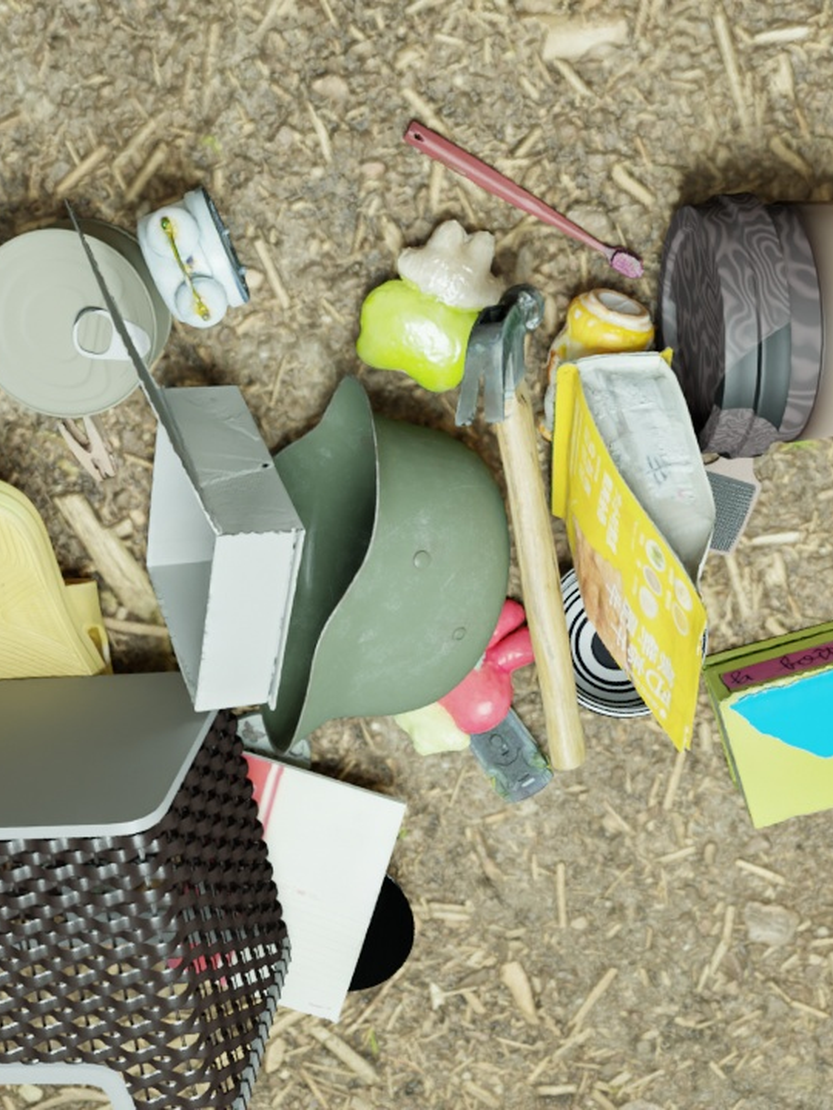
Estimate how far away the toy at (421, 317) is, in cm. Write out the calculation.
Opposite edges: (457, 220), (386, 371)
Actual size across the line of sight ≈ 11.6 cm
Size in the image = √((457 - 386)² + (371 - 220)²) = 167 px
Focal length ≈ 1420 px
Distance from the camera = focal length · actual size / size in the image = 1420 · 11.6 / 167 = 98.6 cm
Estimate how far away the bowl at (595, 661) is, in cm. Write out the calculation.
Opposite edges: (563, 572), (641, 717)
Actual size across the line of sight ≈ 12.2 cm
Size in the image = √((641 - 563)² + (717 - 572)²) = 165 px
Distance from the camera = focal length · actual size / size in the image = 1420 · 12.2 / 165 = 105.0 cm
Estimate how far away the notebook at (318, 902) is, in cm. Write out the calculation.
Opposite edges: (325, 775), (325, 1018)
Actual size across the line of sight ≈ 19.3 cm
Size in the image = 1018 - 775 = 243 px
Distance from the camera = focal length · actual size / size in the image = 1420 · 19.3 / 243 = 112.8 cm
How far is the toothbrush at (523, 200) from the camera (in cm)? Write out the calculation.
Opposite edges: (406, 129), (644, 272)
Actual size across the line of sight ≈ 19.0 cm
Size in the image = √((644 - 406)² + (272 - 129)²) = 278 px
Distance from the camera = focal length · actual size / size in the image = 1420 · 19.0 / 278 = 97.1 cm
